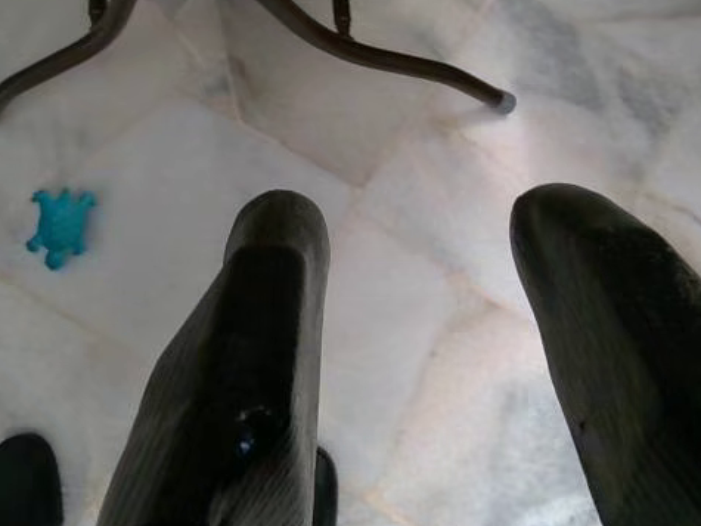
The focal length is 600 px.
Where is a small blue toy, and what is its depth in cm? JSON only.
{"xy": [62, 222], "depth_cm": 65.9}
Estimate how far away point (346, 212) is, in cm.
69.3
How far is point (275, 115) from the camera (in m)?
0.720
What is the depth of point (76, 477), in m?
0.621
